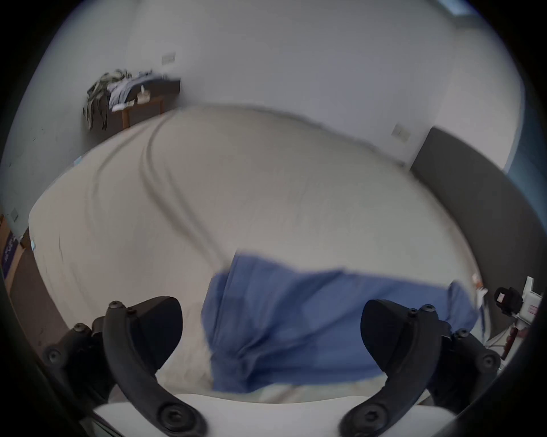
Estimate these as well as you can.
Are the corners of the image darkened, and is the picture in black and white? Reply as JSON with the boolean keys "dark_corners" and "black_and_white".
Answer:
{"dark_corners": true, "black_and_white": false}
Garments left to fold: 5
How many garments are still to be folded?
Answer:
5 garments
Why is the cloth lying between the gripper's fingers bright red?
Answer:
The cloth between the fingers is blue, not bright red.
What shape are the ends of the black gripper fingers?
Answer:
Rounded
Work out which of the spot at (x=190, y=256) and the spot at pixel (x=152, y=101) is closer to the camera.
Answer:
spot at (x=190, y=256)
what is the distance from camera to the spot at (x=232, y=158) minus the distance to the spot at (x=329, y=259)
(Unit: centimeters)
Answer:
17.0
